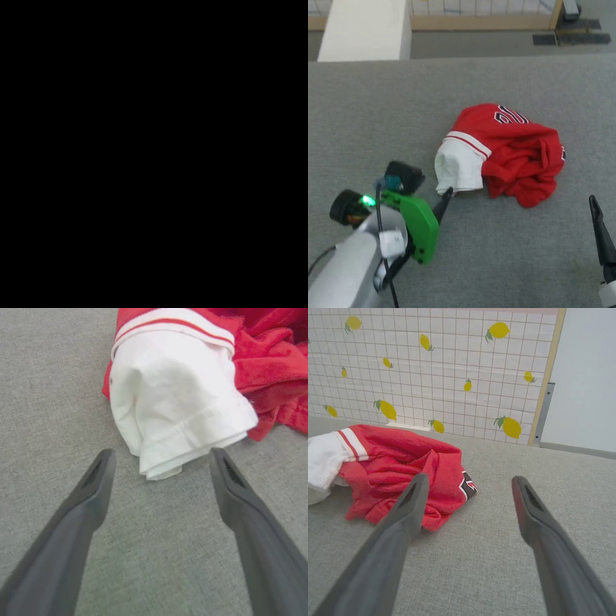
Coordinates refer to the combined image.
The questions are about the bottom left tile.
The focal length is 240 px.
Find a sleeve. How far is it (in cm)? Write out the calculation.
Pixel: (174, 388)
Edge pixels: (145, 331), (202, 455)
Apparent size = sqrt((202 - 145)**2 + (455 - 331)**2) = 136 px
Actual size ~ 7.4 cm
Depth = focal length * actual size / apparent size = 240 * 7.4 / 136 = 13.1 cm
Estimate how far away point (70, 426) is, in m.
0.176
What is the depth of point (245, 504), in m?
0.075
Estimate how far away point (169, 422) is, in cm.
12.9
